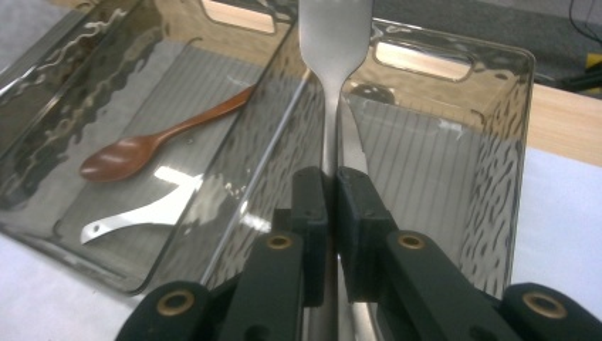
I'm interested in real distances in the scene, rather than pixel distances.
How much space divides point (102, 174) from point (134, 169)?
25mm

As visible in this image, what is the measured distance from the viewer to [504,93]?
0.840 feet

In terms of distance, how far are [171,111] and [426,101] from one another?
0.26m

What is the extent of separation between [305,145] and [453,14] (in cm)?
128.0

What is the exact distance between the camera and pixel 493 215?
20.2cm

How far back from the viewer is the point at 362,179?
8.7 cm

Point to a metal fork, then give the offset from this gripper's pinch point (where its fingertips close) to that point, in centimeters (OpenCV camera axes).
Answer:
(331, 43), offset (0.0, -4.4, -2.7)

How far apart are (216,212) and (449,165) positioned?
0.20 metres

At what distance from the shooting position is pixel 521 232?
0.24 m

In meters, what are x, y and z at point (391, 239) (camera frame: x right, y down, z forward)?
(0.020, 0.015, 0.068)

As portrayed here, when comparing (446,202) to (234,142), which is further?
(446,202)

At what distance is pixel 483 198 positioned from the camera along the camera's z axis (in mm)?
228

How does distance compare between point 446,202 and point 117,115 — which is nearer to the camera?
point 446,202

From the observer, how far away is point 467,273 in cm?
21.2

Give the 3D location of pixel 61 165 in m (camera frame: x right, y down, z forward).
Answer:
(-0.208, -0.005, 0.267)

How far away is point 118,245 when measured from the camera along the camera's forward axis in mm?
262

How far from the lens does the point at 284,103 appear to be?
293 mm

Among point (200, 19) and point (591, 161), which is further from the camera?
point (200, 19)
